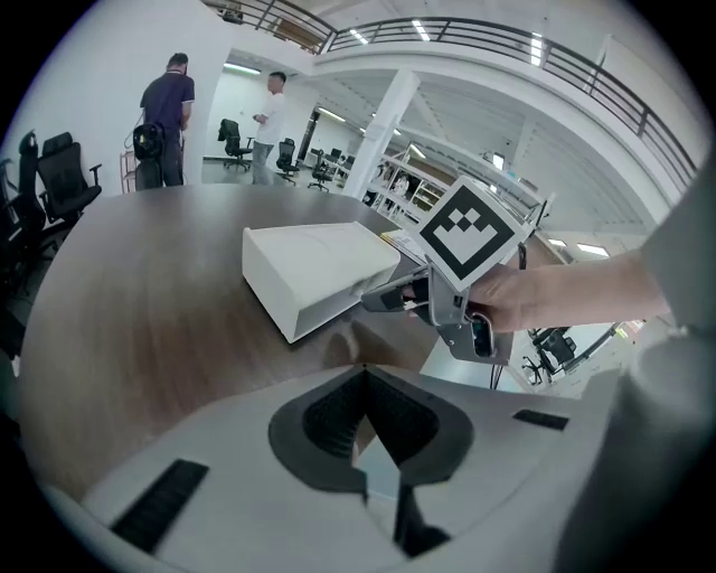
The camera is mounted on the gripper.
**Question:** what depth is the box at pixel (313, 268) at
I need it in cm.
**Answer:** 21.3

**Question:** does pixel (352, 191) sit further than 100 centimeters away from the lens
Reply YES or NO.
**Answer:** YES

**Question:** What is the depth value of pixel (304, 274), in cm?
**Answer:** 19.7

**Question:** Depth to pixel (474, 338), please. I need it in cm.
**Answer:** 13.1

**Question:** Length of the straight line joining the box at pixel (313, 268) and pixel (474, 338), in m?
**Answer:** 0.196

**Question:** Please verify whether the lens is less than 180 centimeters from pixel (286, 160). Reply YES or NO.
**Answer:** NO

